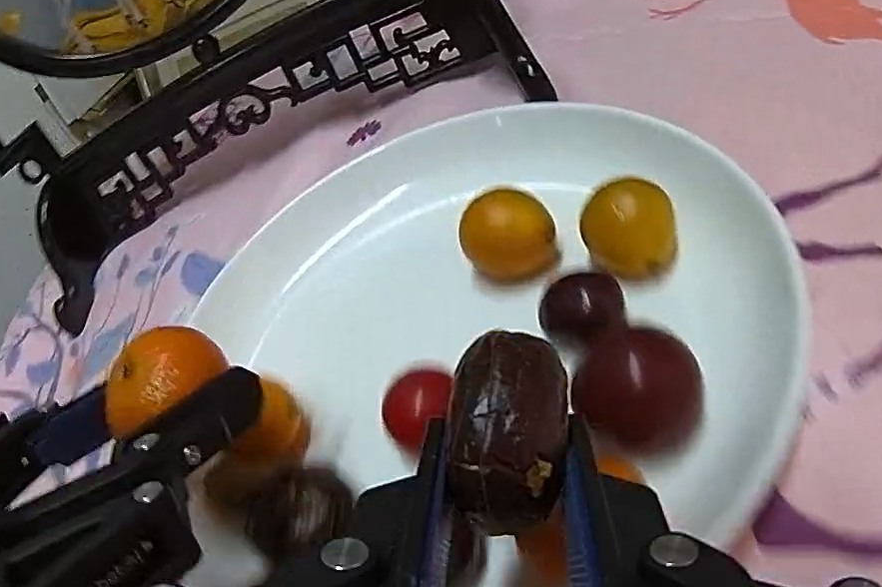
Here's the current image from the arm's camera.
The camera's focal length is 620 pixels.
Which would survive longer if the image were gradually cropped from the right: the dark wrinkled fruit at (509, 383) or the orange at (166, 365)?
The orange.
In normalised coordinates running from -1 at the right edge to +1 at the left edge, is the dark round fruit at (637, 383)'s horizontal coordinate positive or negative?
Negative.
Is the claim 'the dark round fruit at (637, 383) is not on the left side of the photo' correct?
Yes.
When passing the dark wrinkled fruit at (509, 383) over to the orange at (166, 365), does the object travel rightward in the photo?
No.
